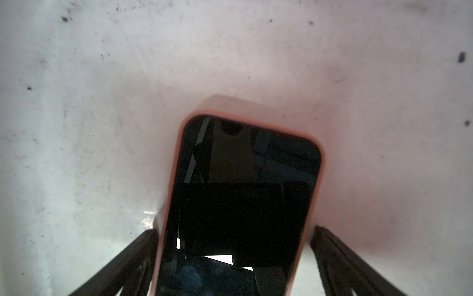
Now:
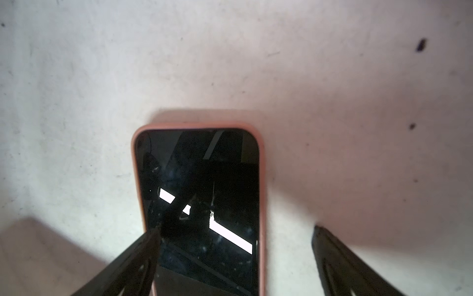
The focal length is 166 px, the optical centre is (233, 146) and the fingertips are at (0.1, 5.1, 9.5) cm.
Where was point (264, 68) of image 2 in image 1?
[334, 93]
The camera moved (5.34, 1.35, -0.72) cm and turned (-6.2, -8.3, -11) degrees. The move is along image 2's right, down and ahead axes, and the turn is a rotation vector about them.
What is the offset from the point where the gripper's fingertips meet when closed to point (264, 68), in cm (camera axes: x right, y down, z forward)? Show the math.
Match in image 1: (334, 93)
Lens distortion: small
With the camera's turn undone = (334, 93) rotated by (6.2, 8.3, 11) degrees = (387, 91)
Parallax in x = 387 - 264 = 123 px
Pixels from centre = 387 - 233 = 154 px
Depth = (focal length * move right - pixels from centre * move ahead) / parallax = (166 * 5.34 - 154 * (-0.72)) / 123 = (886.44 - (-110.88)) / 123 = 997.32 / 123 = 8.1 cm
Right of the camera ~ 1.5 cm
Down from the camera ~ -3.6 cm
Offset = (right, down, depth) - fingertips = (1.5, -3.6, 8.1) - (0.1, 5.1, 9.5) = (1.4, -8.7, -1.4) cm
Would the fingertips close on that exact spot? no
